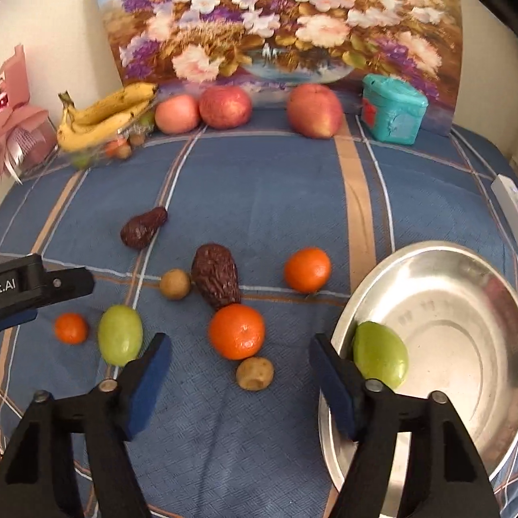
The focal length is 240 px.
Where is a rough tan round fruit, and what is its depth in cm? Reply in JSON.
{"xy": [254, 373], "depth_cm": 15.2}
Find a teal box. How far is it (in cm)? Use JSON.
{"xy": [393, 108], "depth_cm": 20.7}
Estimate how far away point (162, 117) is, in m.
0.300
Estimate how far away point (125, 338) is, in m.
0.170
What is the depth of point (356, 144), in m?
0.257
